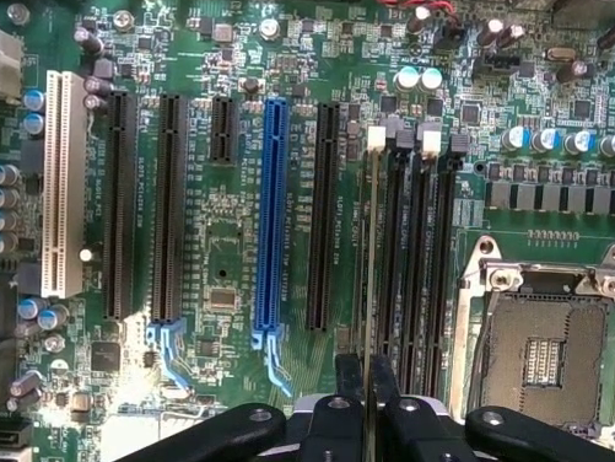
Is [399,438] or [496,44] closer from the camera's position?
[399,438]

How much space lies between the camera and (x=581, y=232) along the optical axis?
194 millimetres

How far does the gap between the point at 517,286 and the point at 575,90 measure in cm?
8.3

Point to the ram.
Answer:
[370,267]

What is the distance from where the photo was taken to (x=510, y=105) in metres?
0.192

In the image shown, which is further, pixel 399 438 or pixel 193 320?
pixel 193 320

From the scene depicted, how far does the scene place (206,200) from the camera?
196 mm

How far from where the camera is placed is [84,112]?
0.188 m

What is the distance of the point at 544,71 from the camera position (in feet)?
0.629

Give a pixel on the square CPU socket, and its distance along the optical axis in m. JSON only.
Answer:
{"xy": [543, 353], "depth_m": 0.196}

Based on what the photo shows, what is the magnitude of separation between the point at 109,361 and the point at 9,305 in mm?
44

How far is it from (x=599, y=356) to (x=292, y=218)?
0.459 ft

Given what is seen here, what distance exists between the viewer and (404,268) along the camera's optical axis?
0.195 m

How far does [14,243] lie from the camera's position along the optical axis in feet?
0.638

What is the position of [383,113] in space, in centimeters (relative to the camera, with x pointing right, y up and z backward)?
(3.1, 4.7, -19.3)

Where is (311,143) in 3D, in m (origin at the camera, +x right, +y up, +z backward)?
(0.002, 0.035, -0.194)

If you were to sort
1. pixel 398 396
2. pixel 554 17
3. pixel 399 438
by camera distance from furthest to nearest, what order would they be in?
pixel 554 17 > pixel 398 396 > pixel 399 438

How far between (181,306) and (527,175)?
0.493 feet

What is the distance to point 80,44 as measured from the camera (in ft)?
0.608
